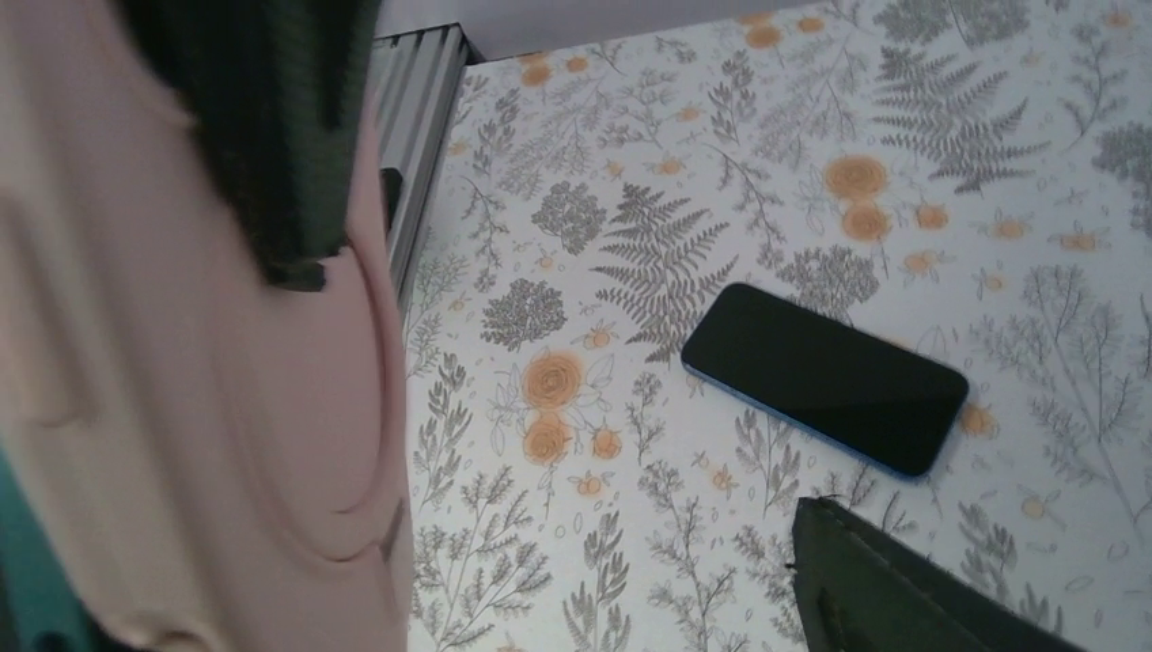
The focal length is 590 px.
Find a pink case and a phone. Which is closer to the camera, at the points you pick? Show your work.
Pink case: pixel (201, 390), depth: about 5.0 cm
Phone: pixel (861, 393), depth: about 32.2 cm
Comparison: 5.0 < 32.2
Answer: pink case
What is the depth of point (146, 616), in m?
0.049
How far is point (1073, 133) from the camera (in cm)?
37.7
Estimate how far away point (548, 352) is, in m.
0.393
